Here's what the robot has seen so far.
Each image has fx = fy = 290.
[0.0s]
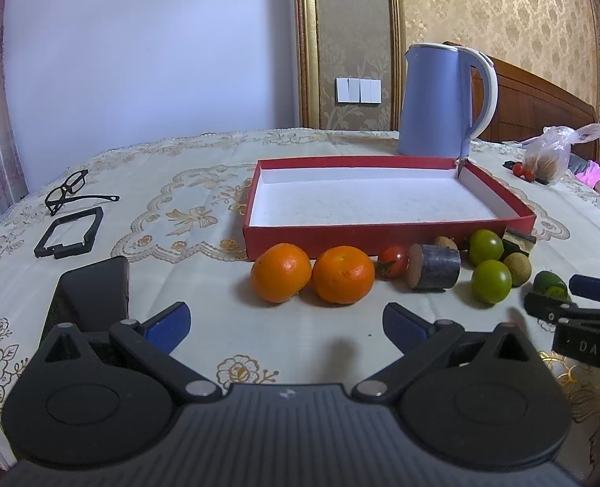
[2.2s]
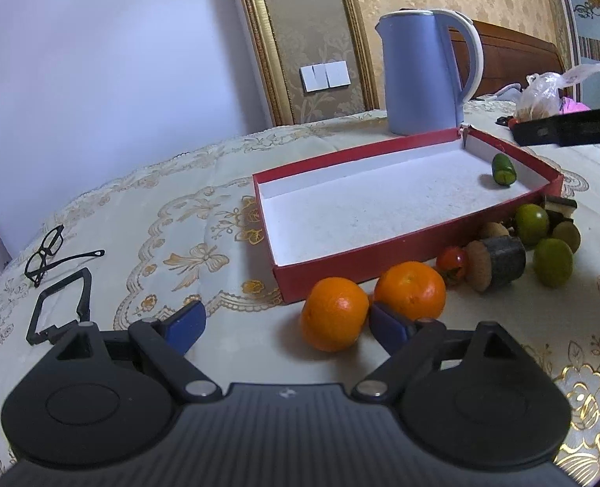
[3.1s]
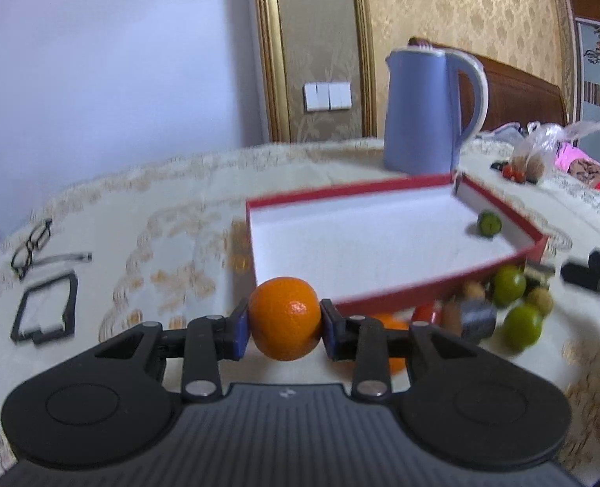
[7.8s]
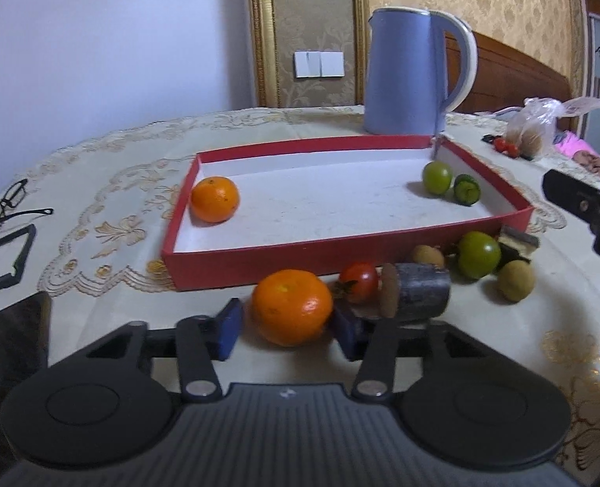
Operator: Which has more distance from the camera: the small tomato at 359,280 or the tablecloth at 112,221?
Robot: the tablecloth
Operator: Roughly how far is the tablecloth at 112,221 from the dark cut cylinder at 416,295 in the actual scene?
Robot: 0.294 m
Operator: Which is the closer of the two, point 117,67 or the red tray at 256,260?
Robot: the red tray at 256,260
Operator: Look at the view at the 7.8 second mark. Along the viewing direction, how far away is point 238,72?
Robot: 0.853 m
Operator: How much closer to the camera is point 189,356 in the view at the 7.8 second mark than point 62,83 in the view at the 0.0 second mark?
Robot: 0.636 m
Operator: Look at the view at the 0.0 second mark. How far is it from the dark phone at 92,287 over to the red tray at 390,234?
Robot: 0.261 m
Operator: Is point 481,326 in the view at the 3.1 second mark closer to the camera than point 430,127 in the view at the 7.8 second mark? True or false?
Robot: true
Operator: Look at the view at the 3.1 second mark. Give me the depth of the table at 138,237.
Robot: 0.358 m
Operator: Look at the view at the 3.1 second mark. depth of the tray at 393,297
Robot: 0.208 m
